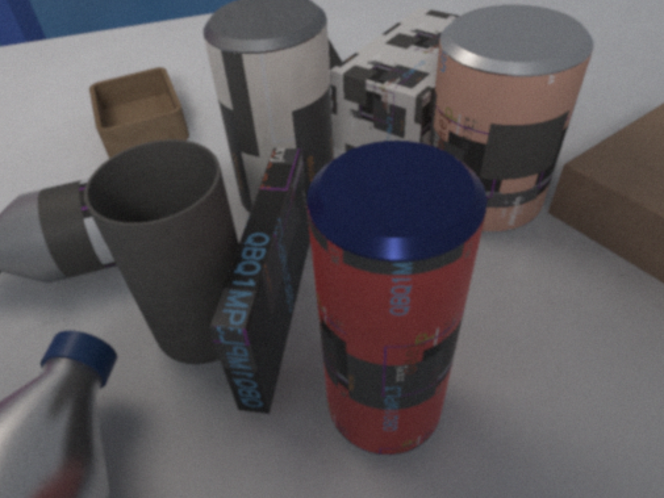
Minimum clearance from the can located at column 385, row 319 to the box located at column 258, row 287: 2.7 cm
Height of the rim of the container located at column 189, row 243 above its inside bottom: 9.4 cm
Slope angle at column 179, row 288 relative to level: 90°
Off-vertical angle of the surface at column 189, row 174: 0°
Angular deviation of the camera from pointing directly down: 44°
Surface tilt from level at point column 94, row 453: 81°
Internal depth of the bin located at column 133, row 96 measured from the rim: 2.3 cm
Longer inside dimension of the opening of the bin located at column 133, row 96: 7.4 cm
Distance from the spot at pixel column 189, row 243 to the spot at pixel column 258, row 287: 3.3 cm
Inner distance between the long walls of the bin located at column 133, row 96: 5.8 cm
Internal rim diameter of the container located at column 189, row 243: 5.5 cm
